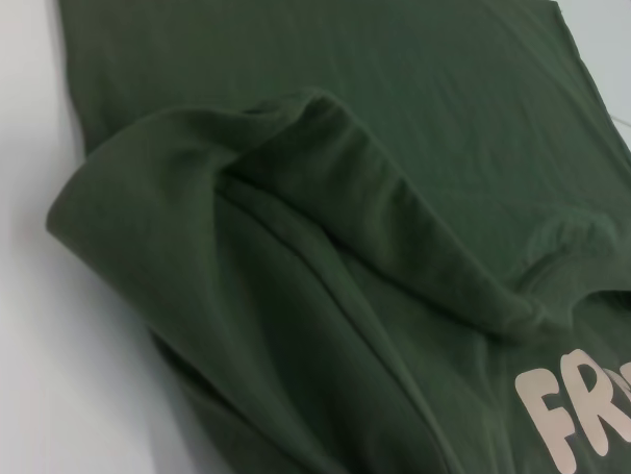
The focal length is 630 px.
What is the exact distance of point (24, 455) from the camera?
159 mm

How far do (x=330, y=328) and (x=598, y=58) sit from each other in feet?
1.891

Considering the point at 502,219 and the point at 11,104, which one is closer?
the point at 11,104

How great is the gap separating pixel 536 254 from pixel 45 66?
0.275m

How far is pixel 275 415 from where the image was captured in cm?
19.7

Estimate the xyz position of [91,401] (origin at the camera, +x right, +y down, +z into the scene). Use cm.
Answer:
(-6.1, 4.5, 17.5)

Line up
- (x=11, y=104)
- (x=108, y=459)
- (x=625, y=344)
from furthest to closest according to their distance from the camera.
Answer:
1. (x=625, y=344)
2. (x=11, y=104)
3. (x=108, y=459)

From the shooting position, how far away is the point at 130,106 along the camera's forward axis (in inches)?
9.30

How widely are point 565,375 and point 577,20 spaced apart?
1.629 feet

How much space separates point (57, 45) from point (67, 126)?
36mm

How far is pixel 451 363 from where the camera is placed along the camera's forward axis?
273 millimetres

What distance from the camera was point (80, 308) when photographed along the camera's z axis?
0.187 m

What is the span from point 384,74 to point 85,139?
203 mm

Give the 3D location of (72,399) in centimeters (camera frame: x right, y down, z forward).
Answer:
(-6.6, 4.4, 17.2)

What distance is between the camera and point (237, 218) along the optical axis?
0.229 metres

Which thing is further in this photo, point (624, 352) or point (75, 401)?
point (624, 352)

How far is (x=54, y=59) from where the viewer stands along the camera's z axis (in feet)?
0.743

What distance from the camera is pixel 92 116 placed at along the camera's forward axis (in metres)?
0.224

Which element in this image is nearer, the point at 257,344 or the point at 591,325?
the point at 257,344

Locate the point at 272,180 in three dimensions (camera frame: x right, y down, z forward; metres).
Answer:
(-0.017, -0.022, 0.250)

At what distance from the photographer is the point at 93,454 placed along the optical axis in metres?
0.168

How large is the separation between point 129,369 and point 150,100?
0.108 metres

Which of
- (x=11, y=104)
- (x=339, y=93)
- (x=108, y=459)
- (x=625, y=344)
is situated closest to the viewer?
(x=108, y=459)
